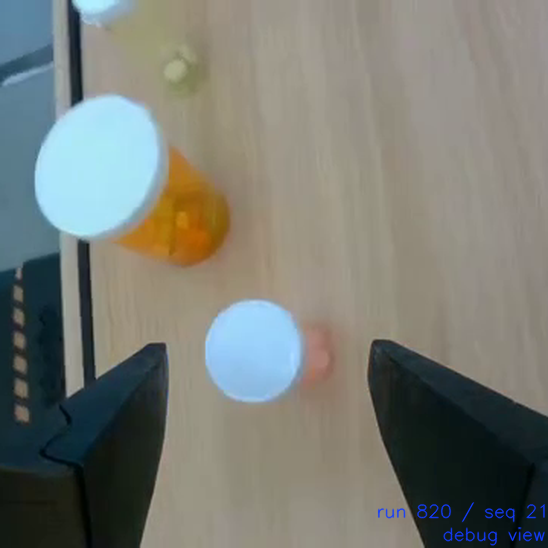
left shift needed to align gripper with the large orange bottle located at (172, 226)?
yep
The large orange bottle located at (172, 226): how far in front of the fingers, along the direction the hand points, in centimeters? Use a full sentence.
Along the tool axis, the large orange bottle located at (172, 226) sits beyond the tool tip by 6.7 centimeters.
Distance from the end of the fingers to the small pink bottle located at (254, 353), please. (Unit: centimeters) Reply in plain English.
Distance from the fingertips to the small pink bottle located at (254, 353): 1.8 centimeters.
